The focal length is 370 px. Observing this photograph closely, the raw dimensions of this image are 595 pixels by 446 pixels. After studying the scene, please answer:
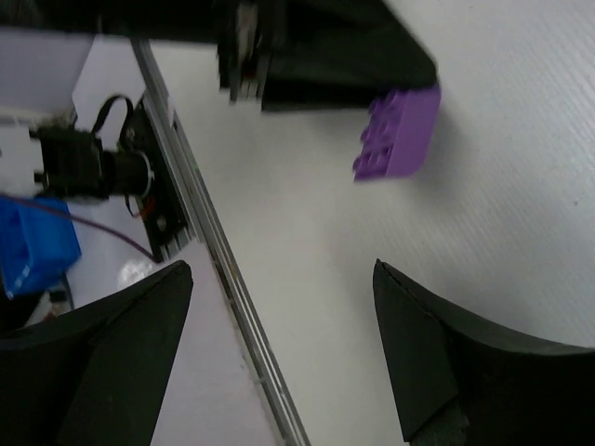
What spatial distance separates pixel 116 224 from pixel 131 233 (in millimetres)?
54

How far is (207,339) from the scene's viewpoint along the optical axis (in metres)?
0.45

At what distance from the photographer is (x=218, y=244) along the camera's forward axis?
433 millimetres

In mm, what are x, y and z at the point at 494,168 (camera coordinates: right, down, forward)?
(129, -39, 237)

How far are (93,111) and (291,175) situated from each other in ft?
1.58

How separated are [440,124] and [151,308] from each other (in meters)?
0.23

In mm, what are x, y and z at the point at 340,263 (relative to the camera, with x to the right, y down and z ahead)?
(38, 31, 319)

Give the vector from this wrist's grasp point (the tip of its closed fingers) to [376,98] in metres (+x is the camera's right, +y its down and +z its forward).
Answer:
(0.049, -0.088, 0.050)

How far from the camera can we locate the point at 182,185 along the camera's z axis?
472 millimetres

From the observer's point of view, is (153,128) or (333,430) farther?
(153,128)

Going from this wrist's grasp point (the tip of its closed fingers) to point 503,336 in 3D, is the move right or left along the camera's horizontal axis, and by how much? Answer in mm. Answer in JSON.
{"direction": "right", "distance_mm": 50}

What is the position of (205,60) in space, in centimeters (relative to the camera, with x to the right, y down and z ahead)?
(-10.9, -19.8, 42.8)

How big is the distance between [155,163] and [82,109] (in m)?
0.30

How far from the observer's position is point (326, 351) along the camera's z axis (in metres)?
0.34

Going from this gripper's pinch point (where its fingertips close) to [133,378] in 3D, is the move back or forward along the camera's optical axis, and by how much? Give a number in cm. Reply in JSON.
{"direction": "back", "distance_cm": 5.3}

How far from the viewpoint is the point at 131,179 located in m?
0.47

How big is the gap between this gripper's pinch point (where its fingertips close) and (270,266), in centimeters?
22.9

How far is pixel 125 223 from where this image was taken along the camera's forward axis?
1.895ft

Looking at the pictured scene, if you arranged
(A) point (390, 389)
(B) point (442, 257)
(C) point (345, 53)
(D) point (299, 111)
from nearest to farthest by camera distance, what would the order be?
1. (C) point (345, 53)
2. (D) point (299, 111)
3. (B) point (442, 257)
4. (A) point (390, 389)

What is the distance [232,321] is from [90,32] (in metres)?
0.32

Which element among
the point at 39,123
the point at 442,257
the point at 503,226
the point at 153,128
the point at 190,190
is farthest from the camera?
the point at 39,123

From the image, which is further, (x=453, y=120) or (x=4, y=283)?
(x=4, y=283)

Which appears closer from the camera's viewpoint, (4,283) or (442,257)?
(442,257)

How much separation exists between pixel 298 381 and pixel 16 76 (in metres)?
0.70

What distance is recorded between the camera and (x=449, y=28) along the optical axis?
250 millimetres

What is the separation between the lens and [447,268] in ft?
0.85

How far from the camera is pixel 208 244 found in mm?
445
